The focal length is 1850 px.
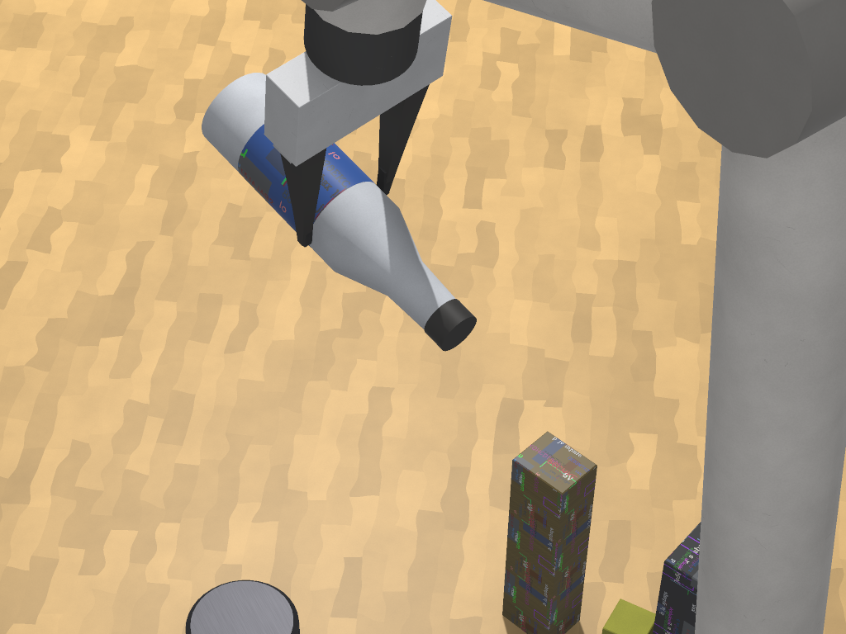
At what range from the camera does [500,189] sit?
5.900 feet

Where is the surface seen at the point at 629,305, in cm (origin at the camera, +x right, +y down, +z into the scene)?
(18.8, -1.0, 168.4)

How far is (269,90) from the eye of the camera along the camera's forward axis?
3.513 feet

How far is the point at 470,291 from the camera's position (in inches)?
66.73

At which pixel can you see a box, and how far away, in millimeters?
(548, 536), 1326 millimeters

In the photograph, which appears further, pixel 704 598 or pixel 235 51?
pixel 235 51

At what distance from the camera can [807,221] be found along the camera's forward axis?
81.4cm

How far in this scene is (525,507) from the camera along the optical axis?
1.327 m

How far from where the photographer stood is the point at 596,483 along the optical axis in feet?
5.027

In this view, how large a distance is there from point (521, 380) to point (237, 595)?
13.65 inches

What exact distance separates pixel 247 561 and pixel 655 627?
1.120 feet

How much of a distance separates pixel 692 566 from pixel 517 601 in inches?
7.37

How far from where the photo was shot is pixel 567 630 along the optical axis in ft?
4.671

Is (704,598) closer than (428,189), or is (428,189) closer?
(704,598)

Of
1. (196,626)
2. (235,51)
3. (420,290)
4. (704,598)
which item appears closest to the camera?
(704,598)

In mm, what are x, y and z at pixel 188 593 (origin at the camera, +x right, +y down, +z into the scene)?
(-183, 216, 1448)

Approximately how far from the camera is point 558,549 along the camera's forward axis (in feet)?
4.357

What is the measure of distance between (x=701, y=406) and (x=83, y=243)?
23.37 inches
